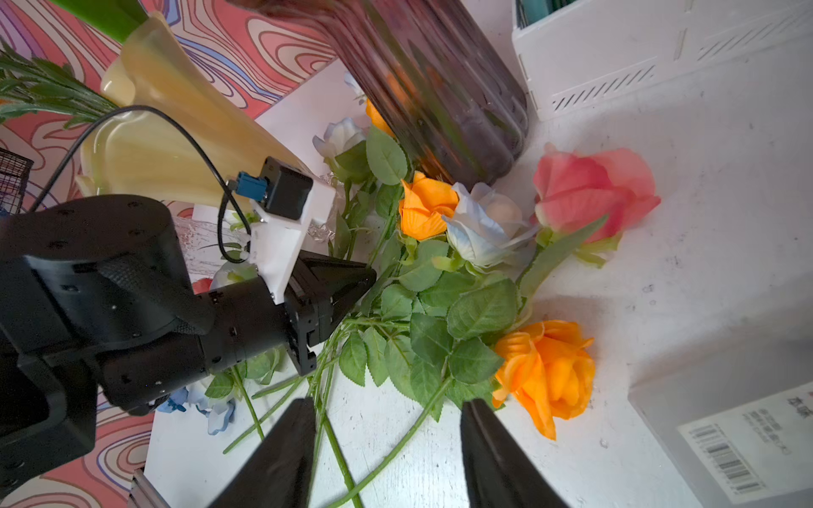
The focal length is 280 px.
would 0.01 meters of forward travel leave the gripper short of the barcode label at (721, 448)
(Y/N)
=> Y.
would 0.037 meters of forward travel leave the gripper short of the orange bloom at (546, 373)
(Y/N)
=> Y.
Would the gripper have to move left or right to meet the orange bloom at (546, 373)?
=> Right.
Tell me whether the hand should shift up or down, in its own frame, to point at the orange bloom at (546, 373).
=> Down.
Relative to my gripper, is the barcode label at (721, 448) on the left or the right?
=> Right.
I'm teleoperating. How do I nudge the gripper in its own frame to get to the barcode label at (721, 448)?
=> 0.161 meters right, 0.055 meters down, 0.024 meters forward.
